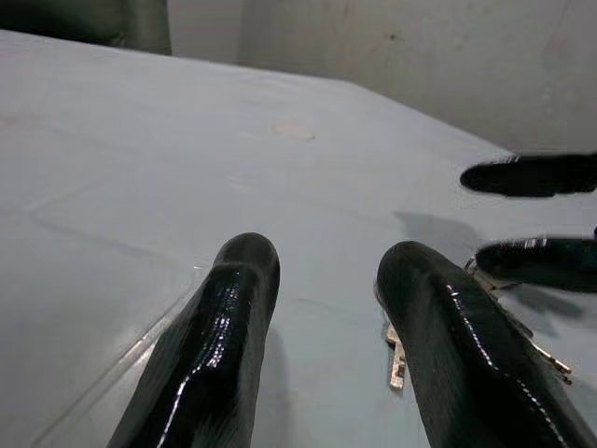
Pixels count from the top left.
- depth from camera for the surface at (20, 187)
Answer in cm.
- 21.9 centimetres or so.
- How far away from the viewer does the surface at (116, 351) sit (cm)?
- It's about 13.9 centimetres away.
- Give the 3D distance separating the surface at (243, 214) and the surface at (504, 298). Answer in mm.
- Somewhere around 170 millimetres.
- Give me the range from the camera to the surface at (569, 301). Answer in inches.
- About 9.4 inches from the camera.
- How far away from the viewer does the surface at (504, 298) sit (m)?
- Roughly 0.228 metres from the viewpoint.
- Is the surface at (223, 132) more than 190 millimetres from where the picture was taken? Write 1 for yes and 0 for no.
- 1
